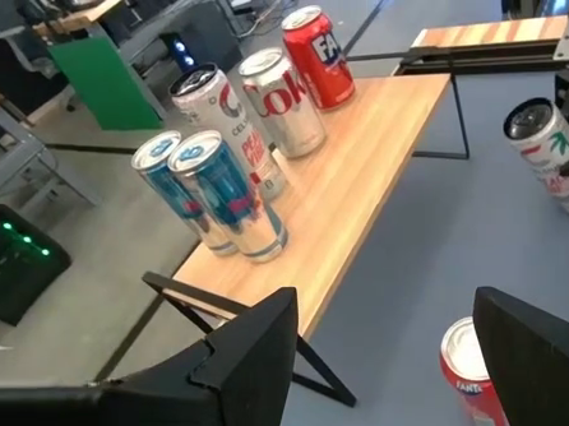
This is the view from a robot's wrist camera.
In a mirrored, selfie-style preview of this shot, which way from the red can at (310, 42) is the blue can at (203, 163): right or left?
right
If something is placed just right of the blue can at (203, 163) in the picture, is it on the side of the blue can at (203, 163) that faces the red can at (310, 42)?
yes
